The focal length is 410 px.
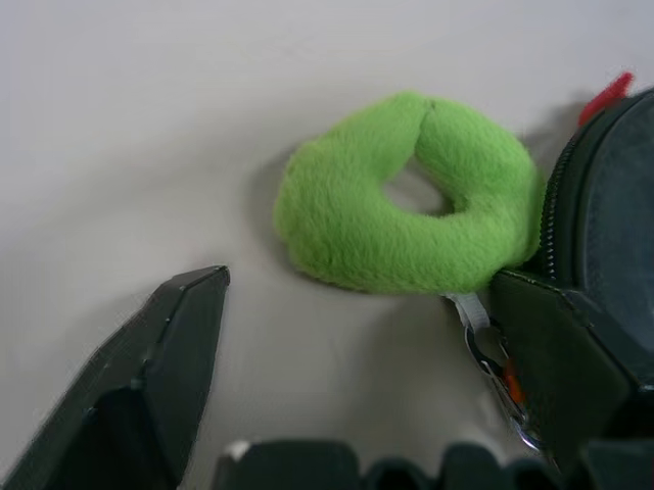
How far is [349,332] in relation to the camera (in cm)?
10.0

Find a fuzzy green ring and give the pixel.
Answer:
[409, 195]

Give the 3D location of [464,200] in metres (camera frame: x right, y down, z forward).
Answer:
(0.036, -0.012, 0.105)

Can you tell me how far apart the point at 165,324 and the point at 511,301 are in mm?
72

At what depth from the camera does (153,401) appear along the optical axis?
2.43 inches

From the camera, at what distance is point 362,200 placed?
3.61 inches

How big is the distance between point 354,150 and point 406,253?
0.027 meters

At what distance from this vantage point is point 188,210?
106 millimetres

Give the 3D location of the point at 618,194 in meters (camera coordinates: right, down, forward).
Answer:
(0.073, -0.013, 0.099)

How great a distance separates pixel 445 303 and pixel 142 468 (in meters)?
0.078

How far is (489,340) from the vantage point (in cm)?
10.0

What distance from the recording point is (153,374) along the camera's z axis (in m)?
0.062

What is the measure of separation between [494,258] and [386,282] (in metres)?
0.027

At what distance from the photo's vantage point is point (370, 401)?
9.4cm

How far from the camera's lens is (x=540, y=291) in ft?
0.263
